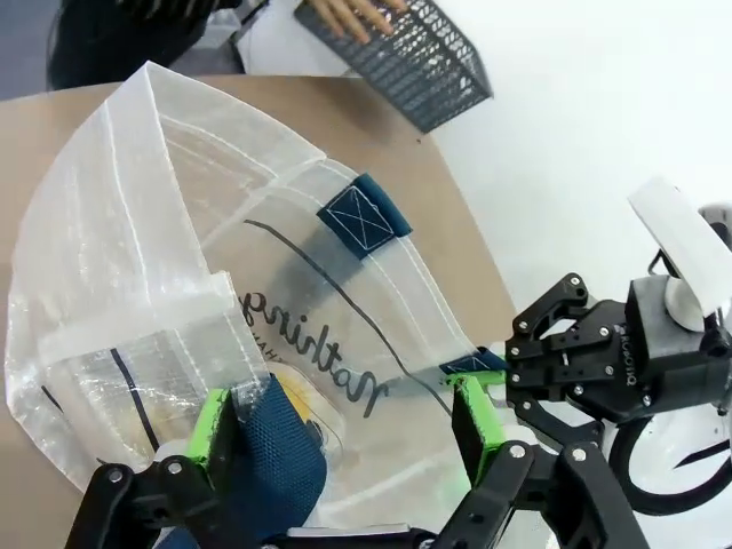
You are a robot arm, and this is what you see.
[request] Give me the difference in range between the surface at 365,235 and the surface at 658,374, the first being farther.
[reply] About 71 mm.
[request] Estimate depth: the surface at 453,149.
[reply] About 1165 mm.
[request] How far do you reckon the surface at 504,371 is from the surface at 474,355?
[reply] About 23 mm.
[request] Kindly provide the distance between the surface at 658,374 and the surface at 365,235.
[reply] About 164 mm.
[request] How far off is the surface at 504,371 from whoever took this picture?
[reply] About 226 mm.
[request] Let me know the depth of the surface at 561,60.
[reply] About 900 mm.
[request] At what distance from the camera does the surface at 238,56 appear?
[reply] About 1797 mm.
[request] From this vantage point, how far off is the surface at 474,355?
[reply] About 242 mm.
